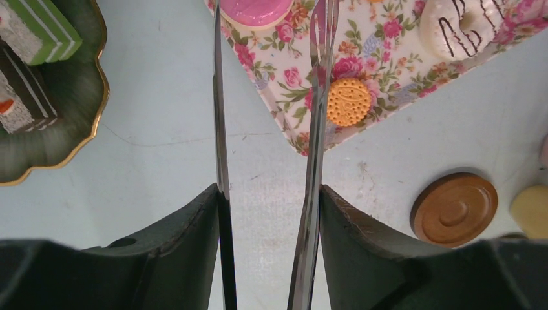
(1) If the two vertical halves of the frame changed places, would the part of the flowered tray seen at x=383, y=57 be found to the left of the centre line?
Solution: yes
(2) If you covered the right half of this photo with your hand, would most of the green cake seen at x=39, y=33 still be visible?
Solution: yes
